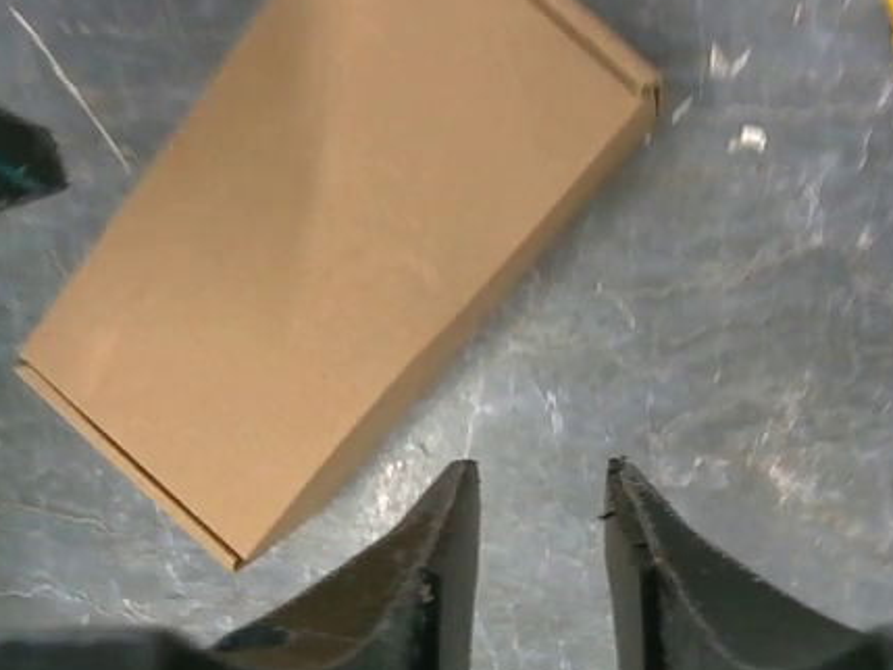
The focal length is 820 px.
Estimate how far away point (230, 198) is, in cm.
22.1
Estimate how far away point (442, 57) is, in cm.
20.7
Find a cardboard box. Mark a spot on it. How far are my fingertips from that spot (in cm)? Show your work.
Where the fingertips would meet: pixel (539, 484), depth: about 14.9 cm
Cardboard box: pixel (423, 107), depth: about 20.9 cm
Ahead = object depth - fingertip depth = 20.9 - 14.9 = 6.0 cm
Right of the fingertips: about -3.1 cm
Down from the fingertips: about -9.0 cm
Distance = sqrt(ahead^2 + right^2 + down^2) = sqrt(6.0^2 + (-3.1)^2 + (-9.0)^2) = 11.3 cm
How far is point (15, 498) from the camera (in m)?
0.305
